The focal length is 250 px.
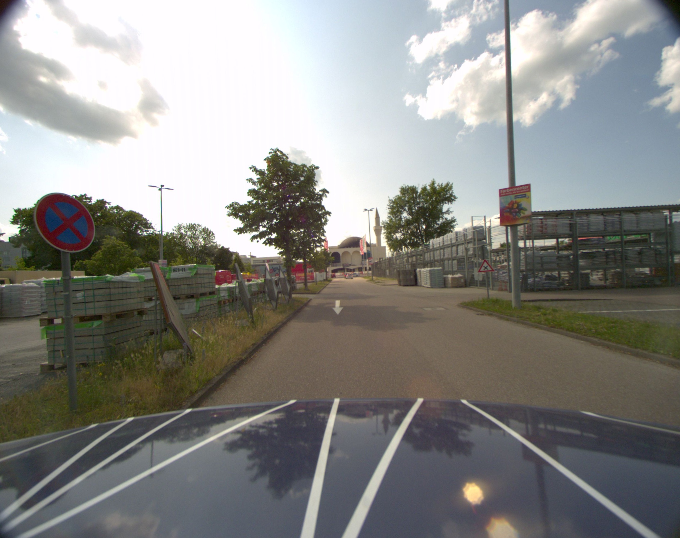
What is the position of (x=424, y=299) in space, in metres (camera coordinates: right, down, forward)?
(4.80, 1.74, 14.20)

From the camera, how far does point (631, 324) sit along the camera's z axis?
6.57 metres

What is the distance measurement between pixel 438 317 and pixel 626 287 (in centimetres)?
1476

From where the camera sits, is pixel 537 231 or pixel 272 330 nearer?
pixel 272 330

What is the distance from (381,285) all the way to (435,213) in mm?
35041

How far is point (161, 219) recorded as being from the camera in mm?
27887

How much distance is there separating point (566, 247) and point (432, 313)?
40.4 feet

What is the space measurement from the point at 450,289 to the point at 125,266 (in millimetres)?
28655

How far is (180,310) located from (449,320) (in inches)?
319

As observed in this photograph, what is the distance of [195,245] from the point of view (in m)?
69.5

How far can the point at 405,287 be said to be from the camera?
22.8 meters

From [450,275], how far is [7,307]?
29.1 metres

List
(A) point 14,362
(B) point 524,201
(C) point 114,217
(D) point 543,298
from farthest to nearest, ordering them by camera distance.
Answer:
(C) point 114,217, (D) point 543,298, (B) point 524,201, (A) point 14,362

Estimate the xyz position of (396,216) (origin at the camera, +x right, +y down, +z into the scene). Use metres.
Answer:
(14.35, -13.35, 64.10)

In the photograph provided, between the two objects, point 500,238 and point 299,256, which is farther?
point 299,256

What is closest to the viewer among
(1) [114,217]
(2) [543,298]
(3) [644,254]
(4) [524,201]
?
(4) [524,201]

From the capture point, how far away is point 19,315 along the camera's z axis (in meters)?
12.9

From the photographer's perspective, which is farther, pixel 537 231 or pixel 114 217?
pixel 114 217

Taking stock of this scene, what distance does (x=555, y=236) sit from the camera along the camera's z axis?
14650 mm

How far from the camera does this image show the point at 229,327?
6.40 m

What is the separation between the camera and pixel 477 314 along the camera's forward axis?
8.68 metres

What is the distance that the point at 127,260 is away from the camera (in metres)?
22.2

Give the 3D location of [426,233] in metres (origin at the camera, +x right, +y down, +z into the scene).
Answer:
(20.38, -8.30, 58.74)
